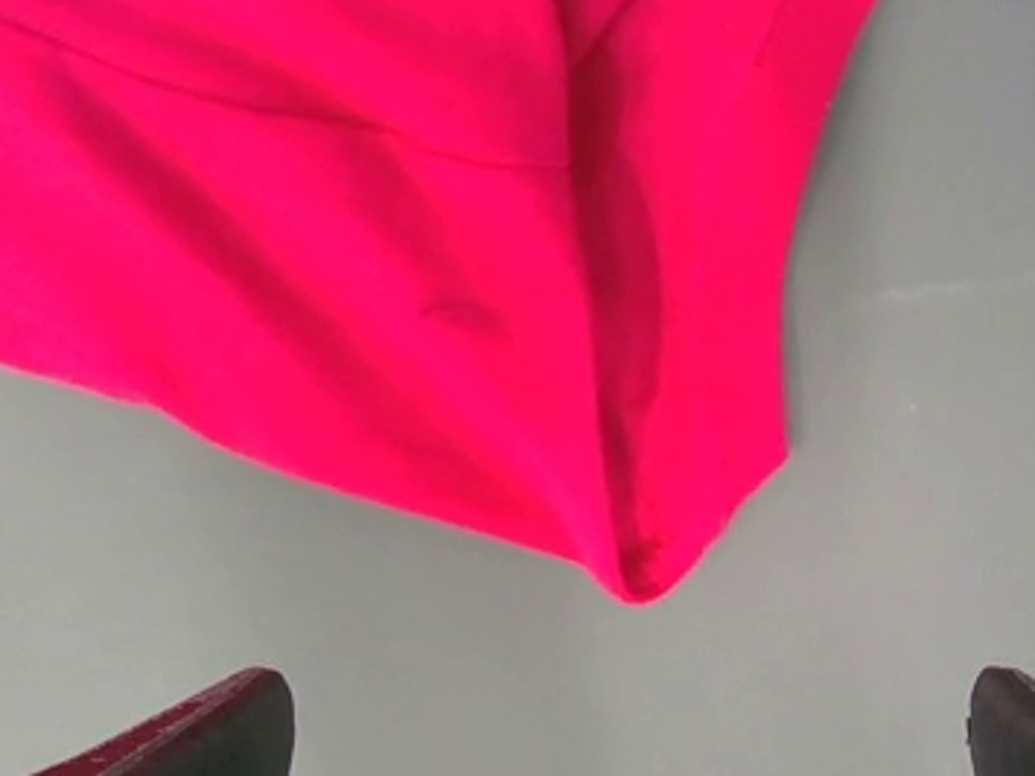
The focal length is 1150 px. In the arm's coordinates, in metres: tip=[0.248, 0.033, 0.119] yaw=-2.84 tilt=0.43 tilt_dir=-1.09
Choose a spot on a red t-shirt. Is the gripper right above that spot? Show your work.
Red t-shirt: at (307, 112)
Spot straight below the gripper: (674, 412)
Gap right in the image ≈ -0.070 m
Gap up in the image ≈ 0.059 m
Image right, in the arm's axes = (cos(yaw), sin(yaw)) = (cos(-2.84), sin(-2.84)) = (-0.955, -0.297)
Image up, in the arm's axes = (-sin(yaw), cos(yaw)) = (0.297, -0.955)
Move = gap right · image right + gap up · image up = -0.070 · (-0.955, -0.297) + 0.059 · (0.297, -0.955) = (0.084, -0.036) m
Target = tip + move = (0.248, 0.033) + (0.084, -0.036) = (0.332, -0.003) m
Length of the move = √(0.084² + (-0.036)²) = 0.091 m
Lined up (within 0.02 m)? 0.091 ≥ 0.02, so no
